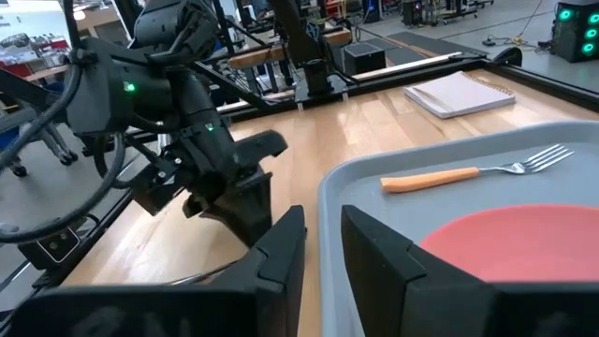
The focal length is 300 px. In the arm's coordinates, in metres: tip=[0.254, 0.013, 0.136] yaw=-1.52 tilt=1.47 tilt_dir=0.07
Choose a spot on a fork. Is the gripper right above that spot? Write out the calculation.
Fork: pixel (402, 183)
Going straight down, the gripper lands: below the picture
Gap right in the picture ≈ 0.081 m
Gap up in the picture ≈ 0.212 m
Picture right, in the arm's axes = (cos(yaw), sin(yaw)) = (cos(-1.52), sin(-1.52)) = (0.051, -0.999)
Picture up, in the arm's axes = (-sin(yaw), cos(yaw)) = (0.999, 0.051)
Move = gap right * picture right + gap up * picture up = 0.081 * (0.051, -0.999) + 0.212 * (0.999, 0.051) = (0.216, -0.070) m
Target = tip + move = (0.254, 0.013) + (0.216, -0.070) = (0.470, -0.057) m
Length of the move = sqrt(0.216^2 + (-0.070)^2) = 0.227 m
Lined up (within 0.02 m)? 0.227 >= 0.02, so no
